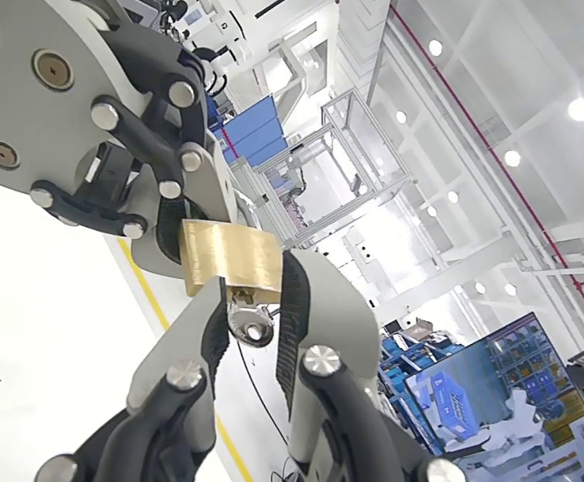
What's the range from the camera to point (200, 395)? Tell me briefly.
I'd say 90 millimetres.
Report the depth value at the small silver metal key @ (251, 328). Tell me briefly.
That's 134 millimetres.
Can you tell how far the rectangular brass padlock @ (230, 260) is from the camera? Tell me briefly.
The rectangular brass padlock @ (230, 260) sits about 152 millimetres away.
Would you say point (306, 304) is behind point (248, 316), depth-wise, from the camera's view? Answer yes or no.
no
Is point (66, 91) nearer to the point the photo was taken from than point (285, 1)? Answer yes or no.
yes
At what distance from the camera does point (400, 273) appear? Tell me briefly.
Somewhere near 6809 millimetres.
